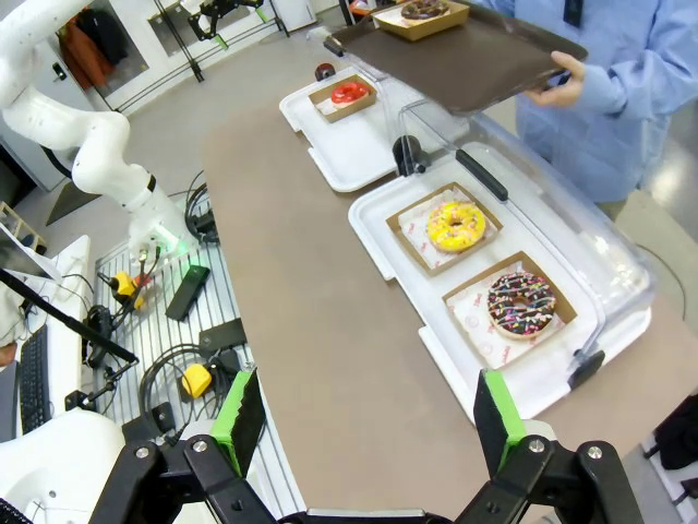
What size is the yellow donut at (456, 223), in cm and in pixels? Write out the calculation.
Actual size ~ 9.0 cm
Edges: (432, 241), (479, 210)
Size in the image = sqrt((479 - 432)**2 + (241 - 210)**2) = 56 px
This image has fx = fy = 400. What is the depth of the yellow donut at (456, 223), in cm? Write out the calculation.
Depth = focal length * actual size / size in the image = 400 * 9.0 / 56 = 64.3 cm
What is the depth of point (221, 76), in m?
3.35
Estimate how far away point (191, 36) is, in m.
3.38
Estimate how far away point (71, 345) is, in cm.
86.7
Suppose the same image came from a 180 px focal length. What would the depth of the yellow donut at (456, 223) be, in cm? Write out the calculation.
Depth = focal length * actual size / size in the image = 180 * 9.0 / 56 = 28.9 cm
